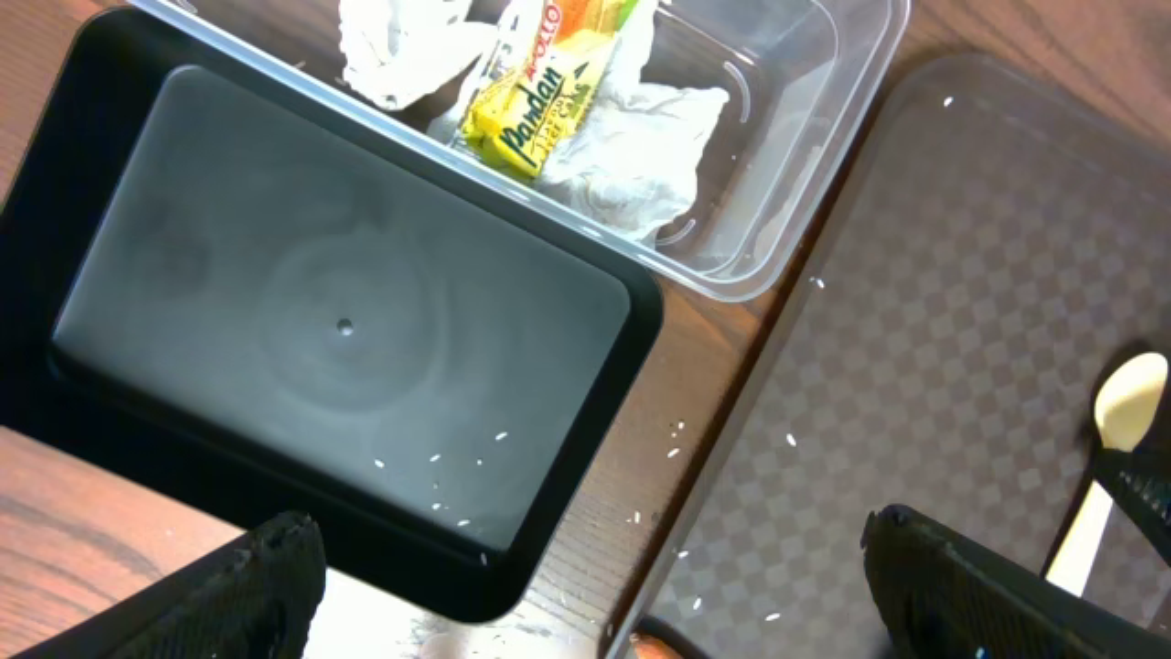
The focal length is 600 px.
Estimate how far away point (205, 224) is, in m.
0.289
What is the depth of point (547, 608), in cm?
32.3
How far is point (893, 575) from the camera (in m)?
0.084
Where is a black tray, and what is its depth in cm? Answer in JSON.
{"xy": [136, 387], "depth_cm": 29.5}
